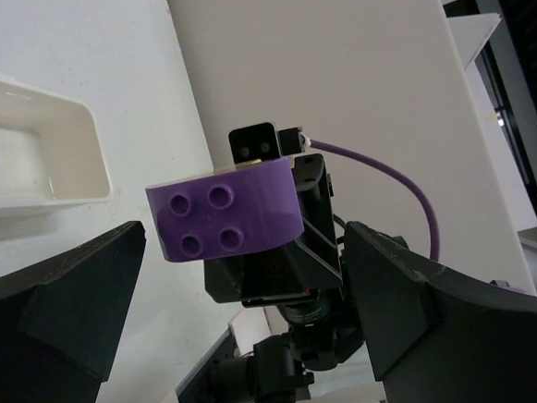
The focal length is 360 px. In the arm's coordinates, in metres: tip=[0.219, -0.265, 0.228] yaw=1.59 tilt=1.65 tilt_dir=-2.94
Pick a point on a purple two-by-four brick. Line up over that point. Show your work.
Purple two-by-four brick: pixel (240, 211)
Going straight down, the gripper lands at: (248, 228)
Offset right in the picture ≈ -0.016 m
Offset up in the picture ≈ -0.008 m (measured parallel to the ground, though from here the point appears above the landing spot)
Picture right, in the arm's axes = (cos(yaw), sin(yaw)) = (cos(1.59), sin(1.59)) = (-0.019, 1.000)
Picture up, in the arm's axes = (-sin(yaw), cos(yaw)) = (-1.000, -0.019)
Move = offset right · picture right + offset up · picture up = -0.016 · (-0.019, 1.000) + (-0.008) · (-1.000, -0.019) = (0.008, -0.016) m
New position = tip + move = (0.219, -0.265) + (0.008, -0.016) = (0.227, -0.281) m
Distance to move = √(0.008² + (-0.016)²) = 0.018 m
Lined up to begin with (within 0.02 m)? 0.018 < 0.02, so yes
